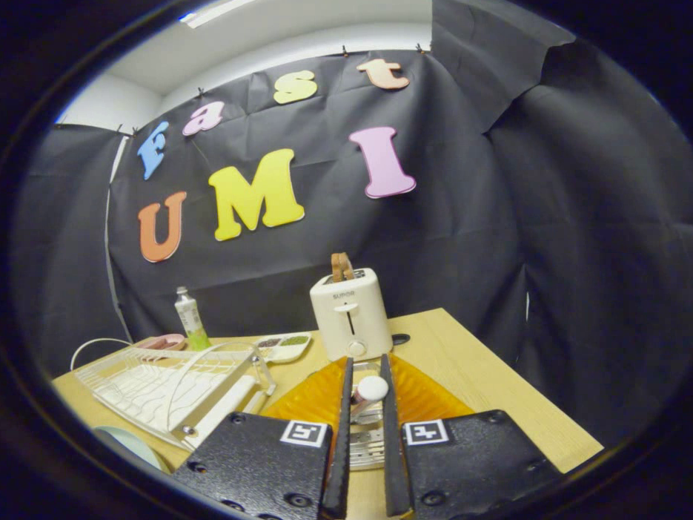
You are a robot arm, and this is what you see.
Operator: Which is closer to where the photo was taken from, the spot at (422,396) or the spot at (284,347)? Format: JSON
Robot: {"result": "spot at (422,396)"}
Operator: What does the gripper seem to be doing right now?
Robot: Holding a white-topped object
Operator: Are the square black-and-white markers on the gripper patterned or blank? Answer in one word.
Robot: Patterned
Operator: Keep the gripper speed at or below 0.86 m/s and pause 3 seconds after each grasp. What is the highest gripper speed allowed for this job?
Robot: 0.86 m/s
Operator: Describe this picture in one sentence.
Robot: A gripper with black and orange parts holds a white-topped object over a wooden table with a toaster, a white dish rack and a bottle, in front of black sheeting with colourful letters on it.
